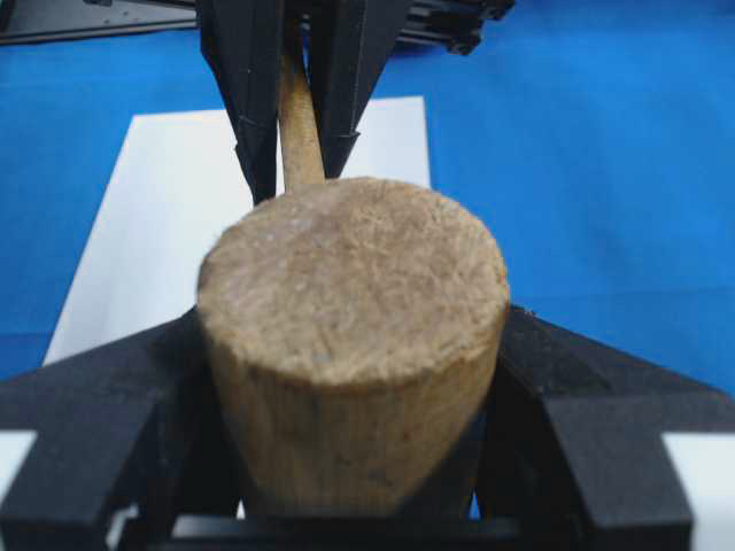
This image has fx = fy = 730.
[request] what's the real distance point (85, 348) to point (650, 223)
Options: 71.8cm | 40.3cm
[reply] 40.3cm
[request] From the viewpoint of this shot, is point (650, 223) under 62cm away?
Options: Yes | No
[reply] Yes
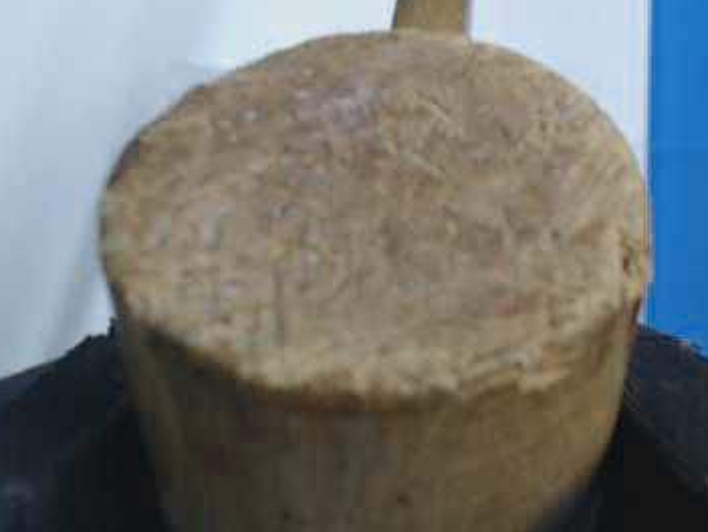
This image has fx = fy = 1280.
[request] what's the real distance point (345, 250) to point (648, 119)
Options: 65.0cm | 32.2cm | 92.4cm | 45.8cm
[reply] 32.2cm
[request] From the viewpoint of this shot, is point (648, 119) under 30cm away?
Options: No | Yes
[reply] No
